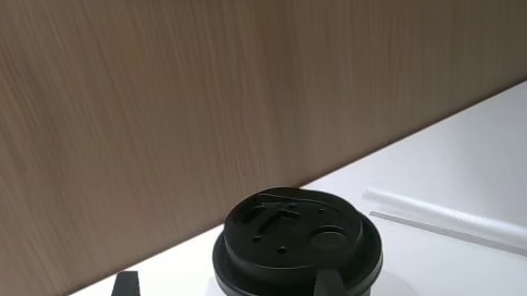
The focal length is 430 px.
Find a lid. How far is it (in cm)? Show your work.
Position in the image: (284, 234)
Endpoints: (216, 245), (381, 255)
Span in pixels = sqrt((381 - 216)^2 + (255 - 245)^2) = 165 px
Physical span: about 8.0 cm
Depth = focal length * physical span / span in pixels = 430 * 8.0 / 165 = 20.8 cm
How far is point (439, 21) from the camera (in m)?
0.426
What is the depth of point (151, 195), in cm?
38.2
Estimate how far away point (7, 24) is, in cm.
27.2
